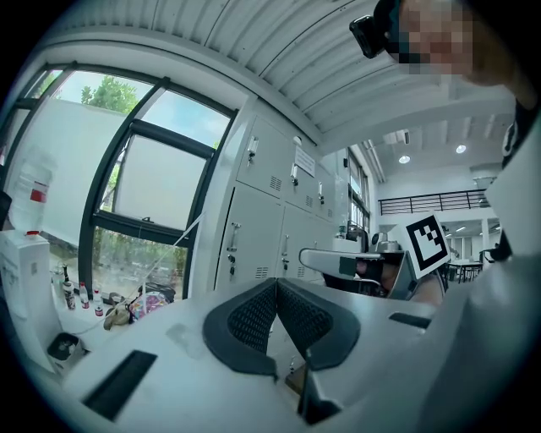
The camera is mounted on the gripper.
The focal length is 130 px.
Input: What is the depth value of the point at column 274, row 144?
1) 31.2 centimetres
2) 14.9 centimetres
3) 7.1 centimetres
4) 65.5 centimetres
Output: 4) 65.5 centimetres
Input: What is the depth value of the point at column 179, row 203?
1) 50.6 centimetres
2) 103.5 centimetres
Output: 2) 103.5 centimetres
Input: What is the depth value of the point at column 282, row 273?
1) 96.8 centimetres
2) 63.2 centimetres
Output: 2) 63.2 centimetres
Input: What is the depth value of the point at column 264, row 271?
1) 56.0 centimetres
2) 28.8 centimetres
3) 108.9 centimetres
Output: 1) 56.0 centimetres
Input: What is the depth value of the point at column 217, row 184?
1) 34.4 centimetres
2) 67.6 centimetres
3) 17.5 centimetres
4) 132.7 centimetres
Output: 2) 67.6 centimetres
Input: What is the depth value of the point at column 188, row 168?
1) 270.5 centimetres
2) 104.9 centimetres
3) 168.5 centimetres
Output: 2) 104.9 centimetres
